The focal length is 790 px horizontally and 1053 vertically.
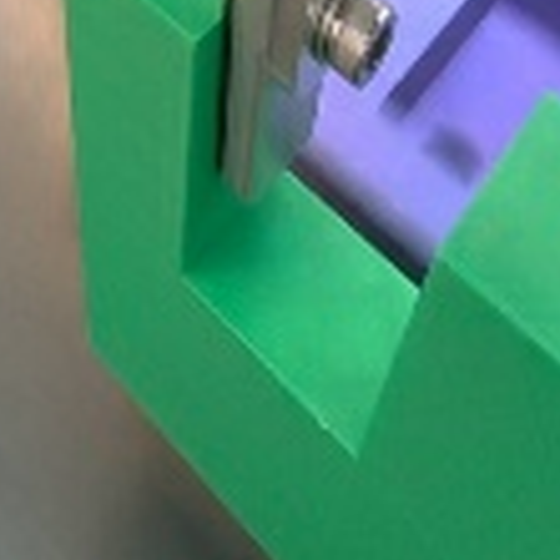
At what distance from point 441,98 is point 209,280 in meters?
0.121

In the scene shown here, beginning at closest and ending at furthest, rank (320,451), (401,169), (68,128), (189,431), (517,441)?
(517,441)
(320,451)
(189,431)
(401,169)
(68,128)

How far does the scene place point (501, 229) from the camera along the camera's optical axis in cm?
11.5

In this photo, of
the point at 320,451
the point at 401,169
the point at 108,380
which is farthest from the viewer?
the point at 108,380

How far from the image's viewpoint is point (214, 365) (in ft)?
0.553

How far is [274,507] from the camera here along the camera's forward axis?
18.2cm

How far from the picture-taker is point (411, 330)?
12.2 centimetres

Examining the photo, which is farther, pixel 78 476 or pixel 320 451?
pixel 78 476

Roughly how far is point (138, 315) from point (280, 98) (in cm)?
6.1

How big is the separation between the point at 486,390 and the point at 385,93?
0.392ft

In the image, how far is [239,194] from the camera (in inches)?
5.86

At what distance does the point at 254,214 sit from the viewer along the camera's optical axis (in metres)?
0.173

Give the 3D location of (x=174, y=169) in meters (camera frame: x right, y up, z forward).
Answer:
(-0.019, 0.015, 0.143)

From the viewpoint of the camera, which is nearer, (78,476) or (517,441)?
(517,441)

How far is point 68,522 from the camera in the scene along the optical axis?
21.6 centimetres

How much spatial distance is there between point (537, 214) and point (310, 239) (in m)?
0.063

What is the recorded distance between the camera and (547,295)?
0.366 ft

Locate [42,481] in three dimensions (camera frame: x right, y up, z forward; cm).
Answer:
(-6.8, -4.4, 22.0)

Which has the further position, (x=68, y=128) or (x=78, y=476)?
(x=68, y=128)

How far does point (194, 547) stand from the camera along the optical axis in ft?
0.717

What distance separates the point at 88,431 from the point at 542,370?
0.151 meters

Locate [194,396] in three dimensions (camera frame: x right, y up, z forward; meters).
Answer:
(-0.020, -0.020, 0.181)

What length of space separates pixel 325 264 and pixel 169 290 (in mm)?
33
